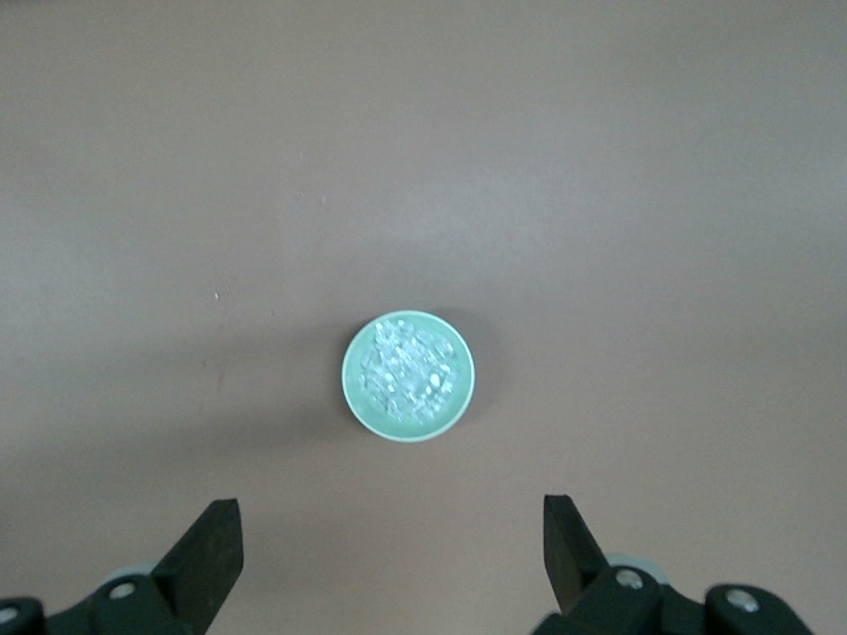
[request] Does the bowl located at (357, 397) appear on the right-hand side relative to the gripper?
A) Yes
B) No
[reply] B
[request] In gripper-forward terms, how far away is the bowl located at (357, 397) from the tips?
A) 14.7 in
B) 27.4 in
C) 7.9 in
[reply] A
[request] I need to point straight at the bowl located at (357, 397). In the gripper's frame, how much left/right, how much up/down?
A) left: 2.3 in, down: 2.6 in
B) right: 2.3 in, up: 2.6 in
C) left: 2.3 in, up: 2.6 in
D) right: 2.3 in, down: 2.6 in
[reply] A
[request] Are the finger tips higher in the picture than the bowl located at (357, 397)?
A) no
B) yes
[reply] A
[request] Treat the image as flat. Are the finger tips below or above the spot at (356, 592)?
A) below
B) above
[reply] B
